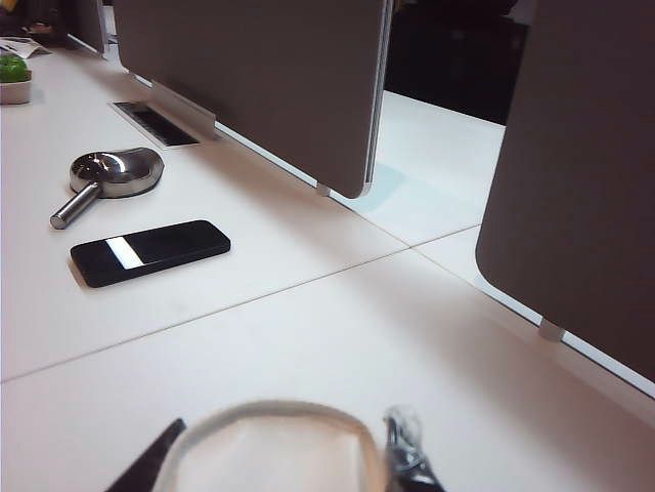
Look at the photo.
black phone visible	yes
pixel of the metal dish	(x=113, y=175)
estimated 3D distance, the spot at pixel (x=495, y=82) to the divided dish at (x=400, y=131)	no divided dish in this image
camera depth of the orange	not in view
